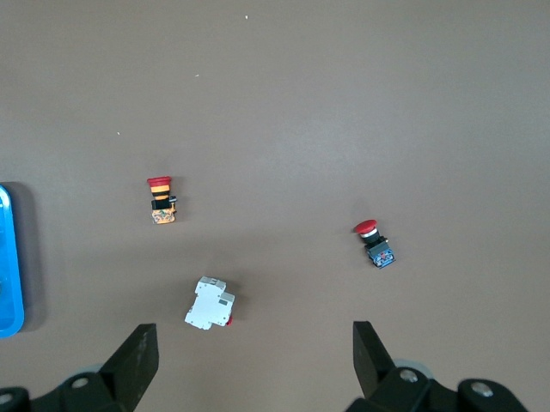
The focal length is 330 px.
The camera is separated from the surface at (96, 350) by 59.0 centimeters.
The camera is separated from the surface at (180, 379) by 59.5 centimeters.
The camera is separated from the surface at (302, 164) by 56.9 centimeters.
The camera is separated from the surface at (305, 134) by 56.6 centimeters.
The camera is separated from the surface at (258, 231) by 57.7 centimeters.
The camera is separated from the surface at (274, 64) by 55.7 centimeters.
